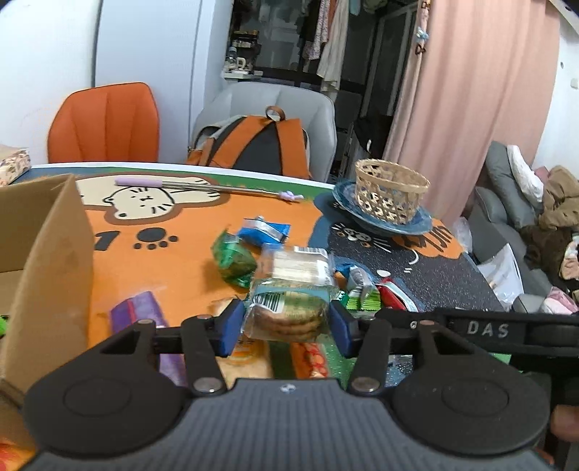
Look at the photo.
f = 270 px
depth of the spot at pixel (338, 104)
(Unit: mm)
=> 2901 millimeters.
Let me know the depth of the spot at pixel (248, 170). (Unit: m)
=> 0.685 meters.
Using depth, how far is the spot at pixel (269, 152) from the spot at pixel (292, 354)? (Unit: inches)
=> 24.3 inches.
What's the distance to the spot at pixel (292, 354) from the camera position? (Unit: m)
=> 0.181 meters.
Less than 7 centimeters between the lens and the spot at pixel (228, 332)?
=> No.
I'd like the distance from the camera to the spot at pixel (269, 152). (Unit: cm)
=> 70.5 centimeters.
